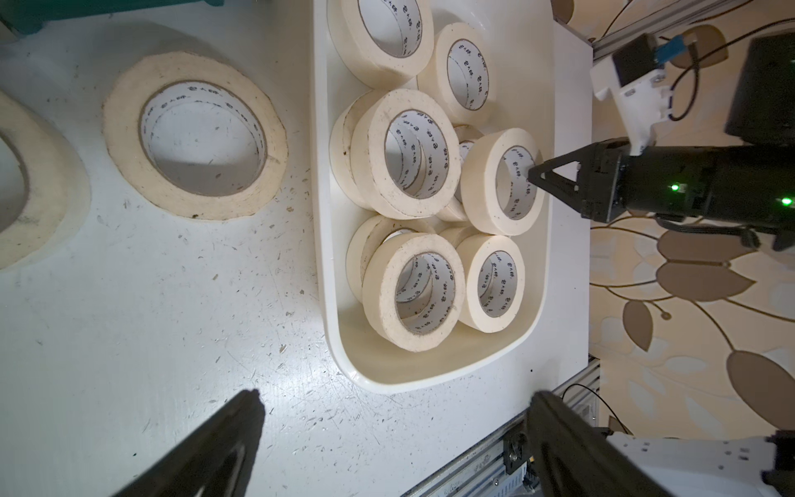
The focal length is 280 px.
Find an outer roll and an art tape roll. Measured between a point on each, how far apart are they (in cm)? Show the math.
Outer roll: at (490, 254), depth ≈ 33.8 cm
Art tape roll: at (417, 332), depth ≈ 28.2 cm
Offset in the image plane ≈ 11.8 cm
Depth offset = 33.8 - 28.2 = 5.6 cm
Straight-line distance = √(offset in the image plane² + depth offset²) = √(11.8² + 5.6²) = 13.1 cm
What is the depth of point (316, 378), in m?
0.30
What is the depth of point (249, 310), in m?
0.26
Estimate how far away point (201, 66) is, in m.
0.20
